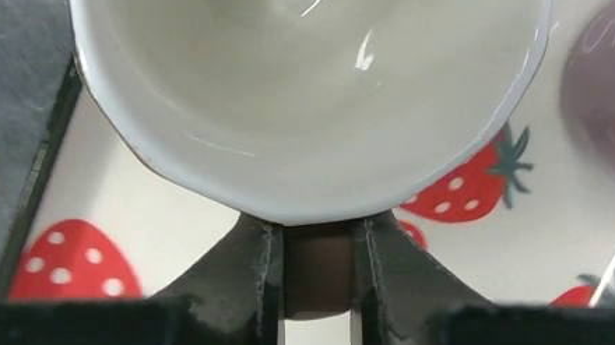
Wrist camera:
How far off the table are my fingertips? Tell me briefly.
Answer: The tool tip's height over the table is 3.3 inches.
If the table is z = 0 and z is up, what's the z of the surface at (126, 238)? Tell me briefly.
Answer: Relative to the table, the height of the surface at (126, 238) is 0.0 inches.
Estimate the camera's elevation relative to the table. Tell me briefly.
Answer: The camera is 8.5 inches above the table.
